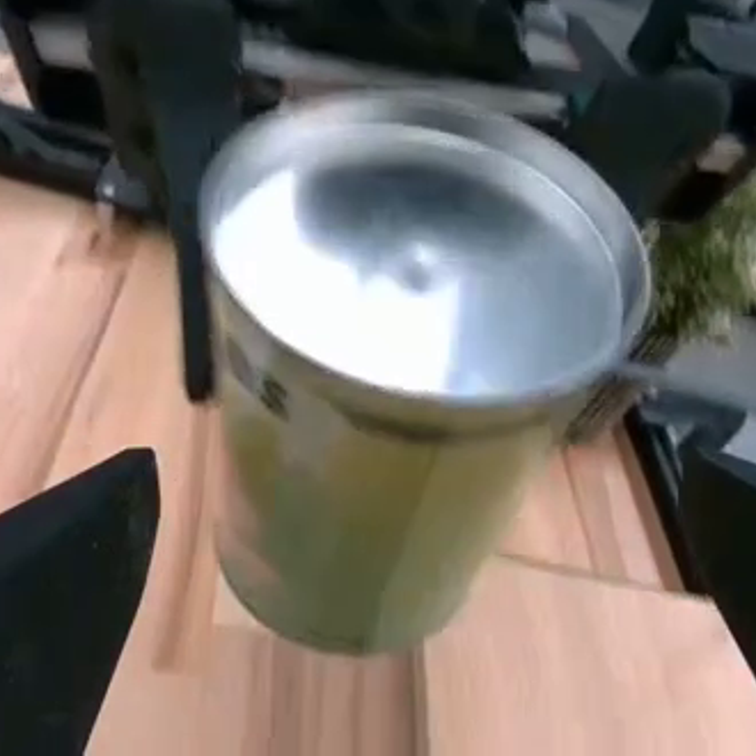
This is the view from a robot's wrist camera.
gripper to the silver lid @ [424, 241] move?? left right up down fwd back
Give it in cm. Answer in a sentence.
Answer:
My fingers reach the silver lid @ [424, 241] once I move 0.1 cm to the left, 3.0 cm up and 2.3 cm forward.
